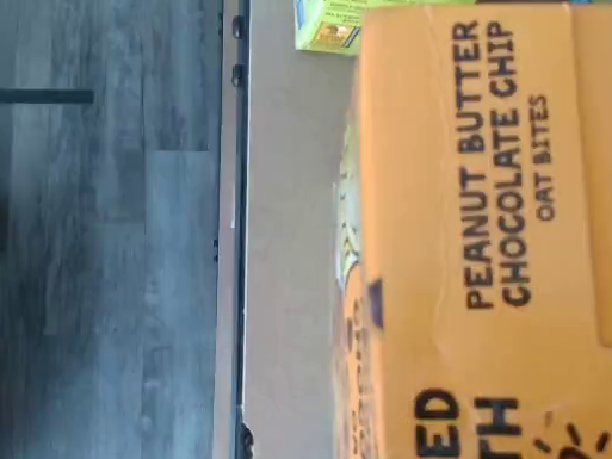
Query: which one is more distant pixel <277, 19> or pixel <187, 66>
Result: Pixel <187, 66>.
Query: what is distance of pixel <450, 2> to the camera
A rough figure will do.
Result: 232 millimetres.
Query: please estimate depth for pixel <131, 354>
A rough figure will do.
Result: 941 millimetres.
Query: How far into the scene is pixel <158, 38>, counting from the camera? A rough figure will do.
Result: 1006 millimetres.
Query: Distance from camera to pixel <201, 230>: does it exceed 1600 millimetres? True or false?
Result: False.
